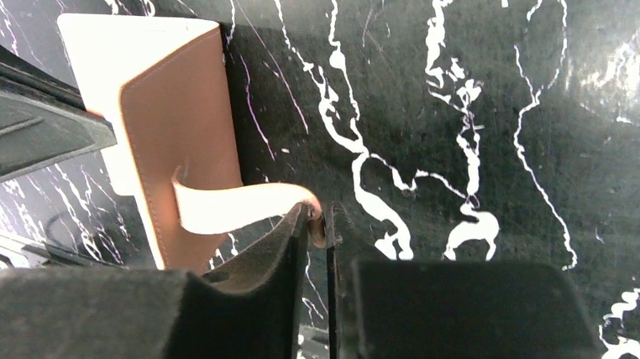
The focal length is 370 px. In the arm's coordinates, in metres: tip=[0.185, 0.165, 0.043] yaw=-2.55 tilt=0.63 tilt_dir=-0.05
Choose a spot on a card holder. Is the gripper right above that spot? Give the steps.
Card holder: at (180, 130)
Where the gripper would land: (351, 175)
Offset right in the picture ≈ -0.057 m
Offset up in the picture ≈ 0.028 m
Picture right, in the arm's axes = (cos(yaw), sin(yaw)) = (cos(-2.55), sin(-2.55)) = (-0.830, -0.558)
Picture up, in the arm's axes = (-sin(yaw), cos(yaw)) = (0.558, -0.830)
Move = offset right * picture right + offset up * picture up = -0.057 * (-0.830, -0.558) + 0.028 * (0.558, -0.830) = (0.063, 0.009) m
Goal = tip + move = (0.185, 0.165) + (0.063, 0.009) = (0.248, 0.174) m
Length of the move = sqrt(0.063^2 + 0.009^2) = 0.064 m
Lined up (within 0.02 m)? 0.064 >= 0.02, so no
